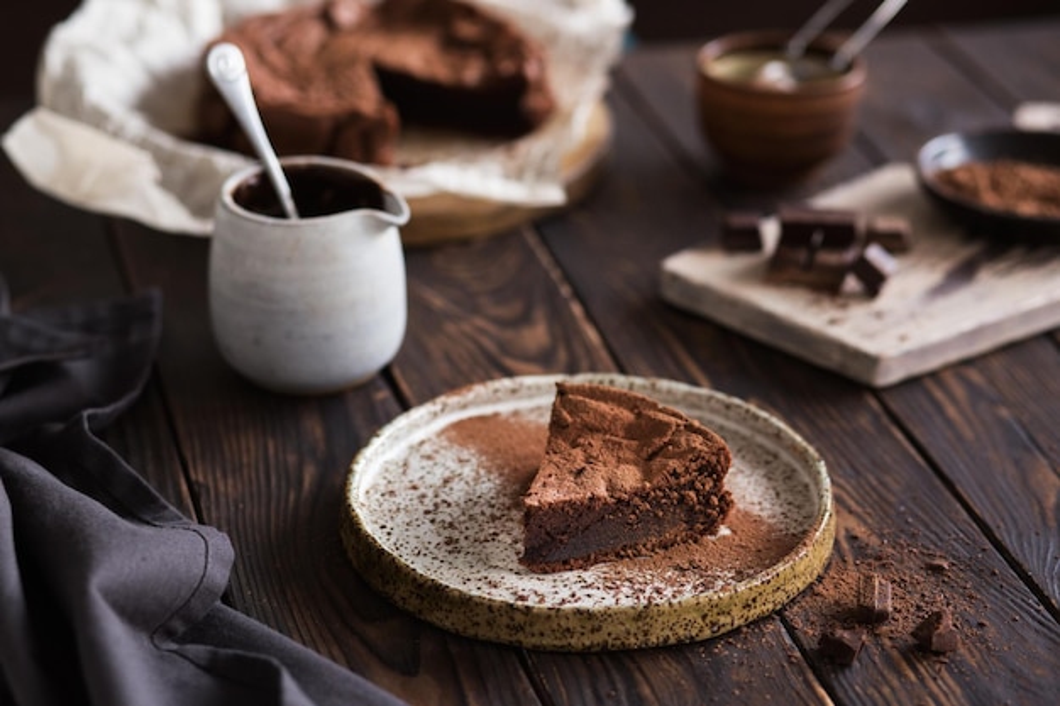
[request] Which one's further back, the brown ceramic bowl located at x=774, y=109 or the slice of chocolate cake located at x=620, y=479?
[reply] The brown ceramic bowl
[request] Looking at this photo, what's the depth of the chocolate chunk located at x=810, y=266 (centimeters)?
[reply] ~111.1 centimeters
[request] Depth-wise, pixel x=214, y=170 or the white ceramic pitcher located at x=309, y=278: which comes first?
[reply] The white ceramic pitcher located at x=309, y=278
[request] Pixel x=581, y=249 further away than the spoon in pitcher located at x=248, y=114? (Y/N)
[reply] Y
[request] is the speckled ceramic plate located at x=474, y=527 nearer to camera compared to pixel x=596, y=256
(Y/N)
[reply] Y
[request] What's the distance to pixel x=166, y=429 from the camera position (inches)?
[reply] ~40.1 inches
